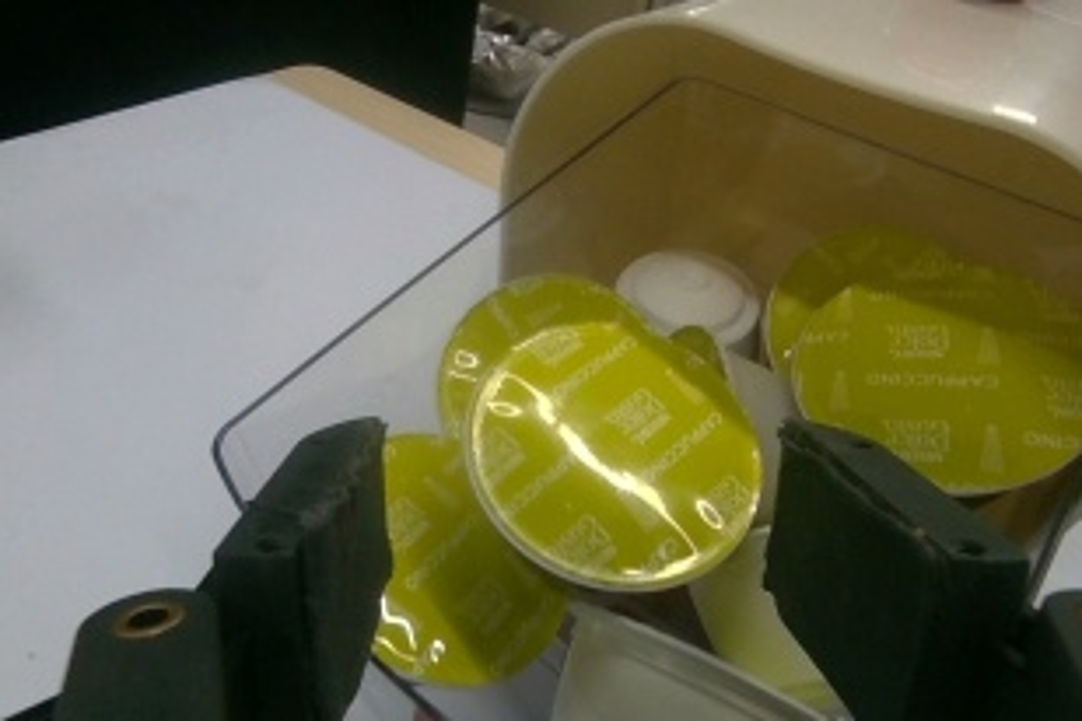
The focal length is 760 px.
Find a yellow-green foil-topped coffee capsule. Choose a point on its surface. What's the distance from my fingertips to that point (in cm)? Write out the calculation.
Where the fingertips would meet: pixel (569, 478), depth ≈ 11.2 cm
Yellow-green foil-topped coffee capsule: pixel (611, 446), depth ≈ 13.3 cm
Ahead = object depth − fingertip depth = 13.3 − 11.2 = 2.1 cm
Right of the fingertips ≈ 0.9 cm
Down from the fingertips ≈ -0.4 cm
Straight-line distance = √(ahead² + right² + down²) = √(2.1² + 0.9² + (-0.4)²) = 2.3 cm
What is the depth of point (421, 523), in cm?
14.6
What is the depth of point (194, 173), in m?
0.482
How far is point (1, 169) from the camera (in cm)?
46.1
